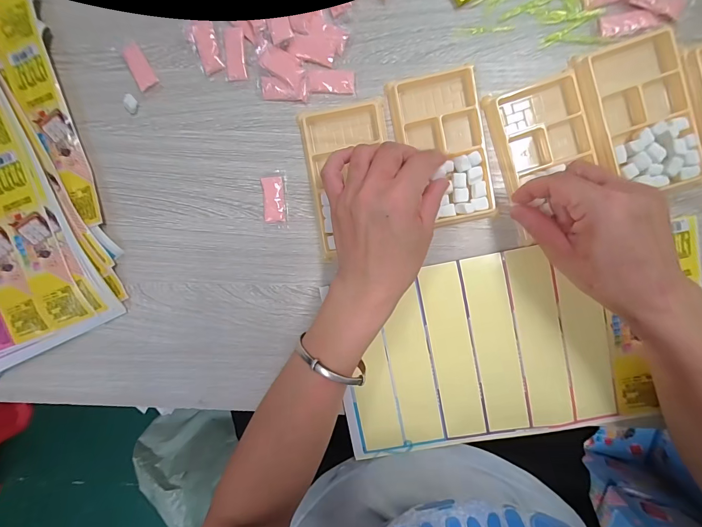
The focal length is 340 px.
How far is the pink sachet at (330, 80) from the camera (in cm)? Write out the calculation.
Opposite edges: (306, 80), (355, 83)
True span ≈ 4.4 cm
Apparent span = √((355 - 306)² + (83 - 80)²) = 49 px
Depth = focal length × true span / apparent span = 340 × 4.4 / 49 = 30.5 cm
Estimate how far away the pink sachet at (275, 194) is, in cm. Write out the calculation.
Opposite edges: (272, 175), (276, 224)
True span ≈ 4.7 cm
Apparent span = √((276 - 272)² + (224 - 175)²) = 49 px
Depth = focal length × true span / apparent span = 340 × 4.7 / 49 = 32.6 cm
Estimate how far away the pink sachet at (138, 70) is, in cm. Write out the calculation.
Opposite edges: (128, 45), (151, 88)
True span ≈ 4.6 cm
Apparent span = √((151 - 128)² + (88 - 45)²) = 49 px
Depth = focal length × true span / apparent span = 340 × 4.6 / 49 = 31.9 cm
